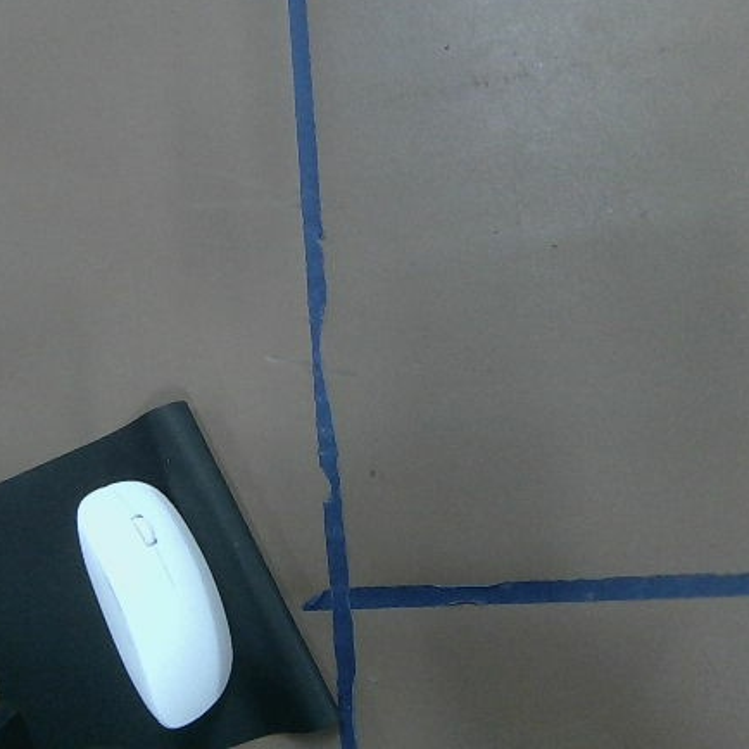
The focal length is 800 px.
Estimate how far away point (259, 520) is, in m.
0.397
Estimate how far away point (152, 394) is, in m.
0.422
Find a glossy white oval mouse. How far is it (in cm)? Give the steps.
Location: (151, 577)
Edge pixels: (112, 483), (203, 711)
Span in pixels = √((203 − 112)² + (711 − 483)²) = 245 px
Physical span ≈ 11.6 cm
Depth = focal length × physical span / span in pixels = 800 × 11.6 / 245 = 37.9 cm
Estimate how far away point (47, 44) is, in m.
0.470
